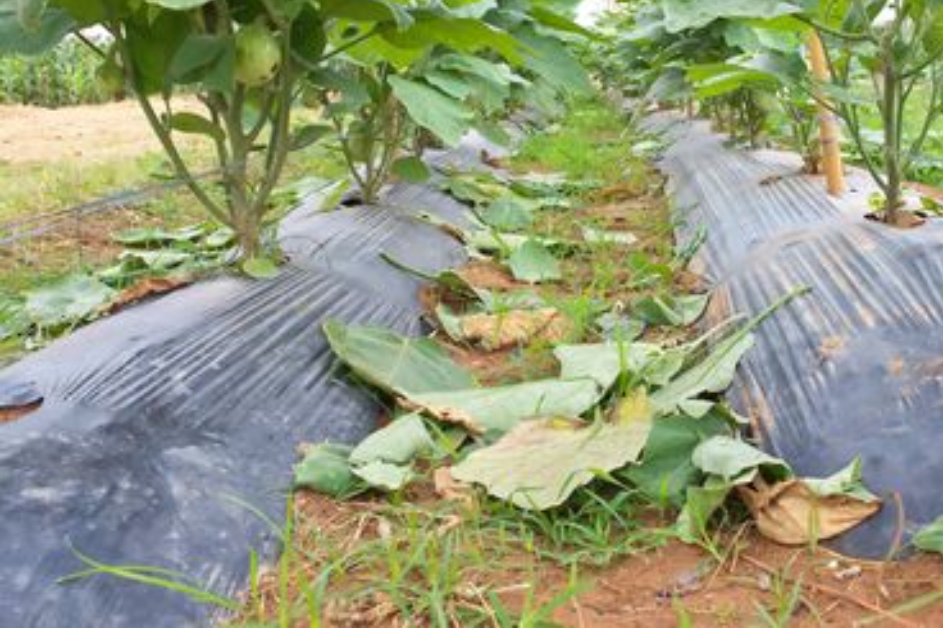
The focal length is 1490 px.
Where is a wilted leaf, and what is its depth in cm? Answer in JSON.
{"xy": [557, 457], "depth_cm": 149.6}
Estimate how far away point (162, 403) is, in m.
1.56
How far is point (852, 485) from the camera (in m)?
1.41
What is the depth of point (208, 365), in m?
1.65
